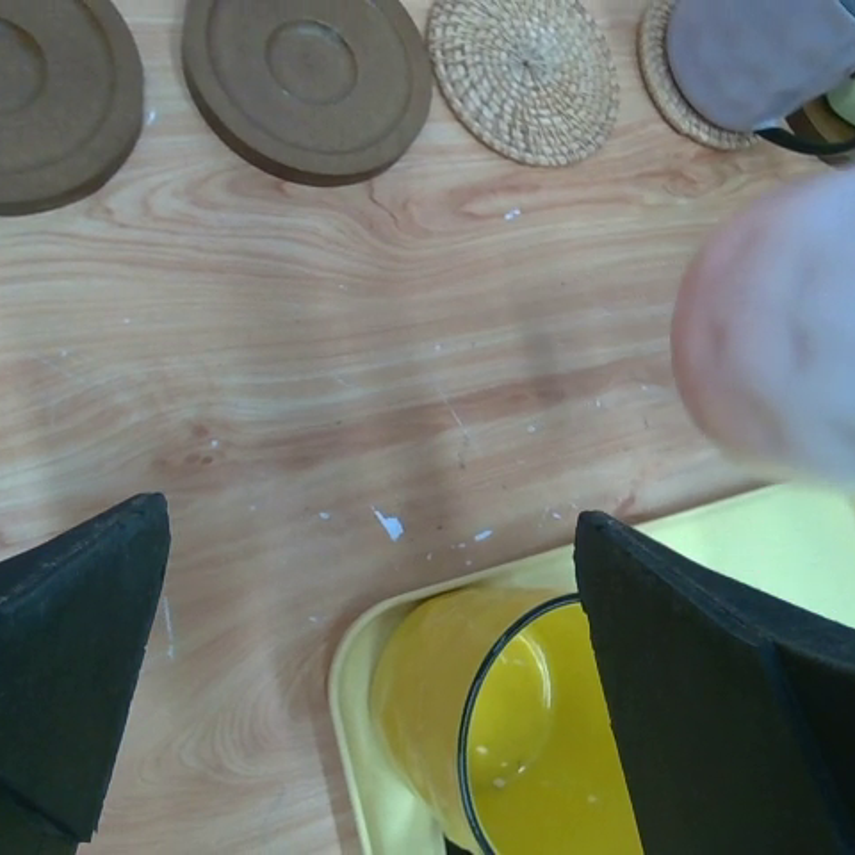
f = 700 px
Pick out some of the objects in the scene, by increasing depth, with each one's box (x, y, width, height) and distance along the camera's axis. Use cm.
yellow mug: [370, 586, 271, 269], 27.0 cm
brown round coaster: [182, 0, 249, 185], 29.5 cm
woven round coaster: [428, 0, 190, 166], 34.1 cm
woven round coaster: [638, 0, 119, 151], 36.8 cm

